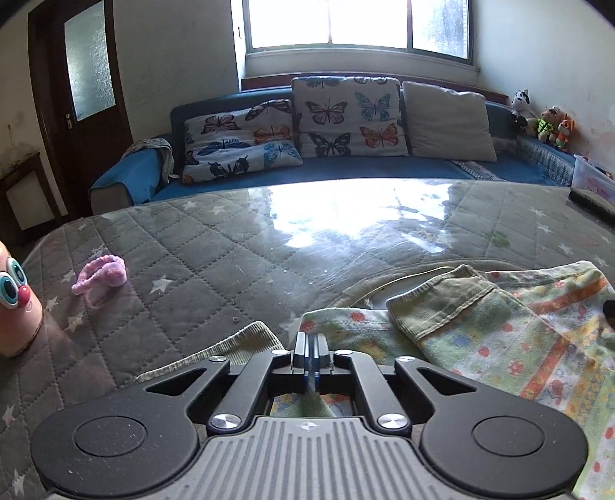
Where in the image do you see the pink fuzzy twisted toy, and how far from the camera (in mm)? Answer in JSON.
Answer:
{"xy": [102, 274], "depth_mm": 219}

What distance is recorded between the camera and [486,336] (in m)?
0.178

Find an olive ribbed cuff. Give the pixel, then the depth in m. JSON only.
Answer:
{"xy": [434, 304], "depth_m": 0.202}

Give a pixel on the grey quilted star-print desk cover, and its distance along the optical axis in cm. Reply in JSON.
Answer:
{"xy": [185, 246], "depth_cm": 28.3}

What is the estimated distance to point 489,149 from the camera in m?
1.425

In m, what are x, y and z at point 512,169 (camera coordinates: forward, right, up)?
(1.344, 1.237, 0.617)

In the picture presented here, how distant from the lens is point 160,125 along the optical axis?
1.482 meters

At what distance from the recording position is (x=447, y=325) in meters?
0.189

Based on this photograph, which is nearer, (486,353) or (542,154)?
(486,353)

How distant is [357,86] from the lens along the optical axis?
51.55 inches

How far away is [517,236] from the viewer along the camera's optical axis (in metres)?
0.275

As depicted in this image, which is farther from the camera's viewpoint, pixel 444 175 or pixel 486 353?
pixel 444 175

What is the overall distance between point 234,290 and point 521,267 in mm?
279

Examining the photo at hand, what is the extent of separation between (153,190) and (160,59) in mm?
945

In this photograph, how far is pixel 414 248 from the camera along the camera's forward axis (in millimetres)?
263

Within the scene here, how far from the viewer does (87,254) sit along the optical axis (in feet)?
0.942

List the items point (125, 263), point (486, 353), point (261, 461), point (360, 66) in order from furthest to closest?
point (360, 66) > point (125, 263) > point (486, 353) > point (261, 461)

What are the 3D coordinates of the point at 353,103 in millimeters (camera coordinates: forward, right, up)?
(1350, 231, 900)

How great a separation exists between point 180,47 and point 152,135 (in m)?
0.616

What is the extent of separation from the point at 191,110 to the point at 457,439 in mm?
1792
